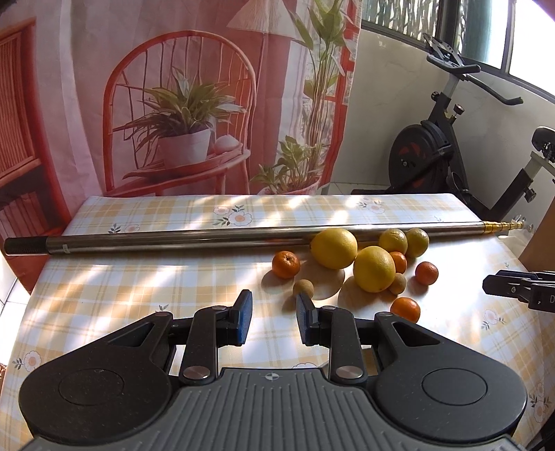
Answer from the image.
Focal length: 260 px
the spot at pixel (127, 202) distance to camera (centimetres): 43.9
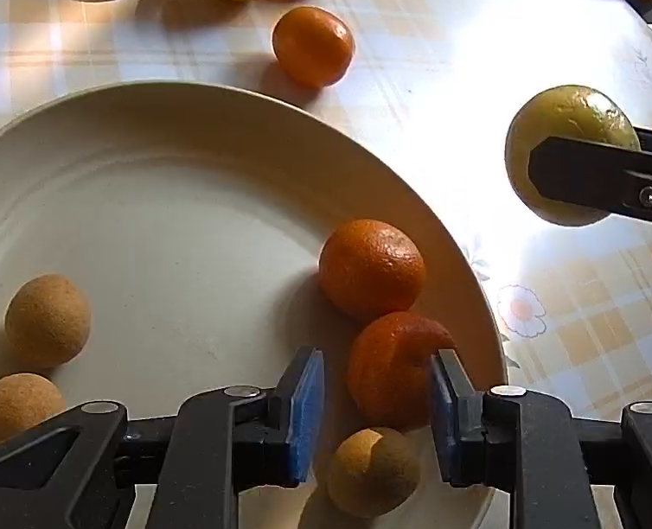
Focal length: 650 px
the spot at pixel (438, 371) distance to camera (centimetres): 13.2
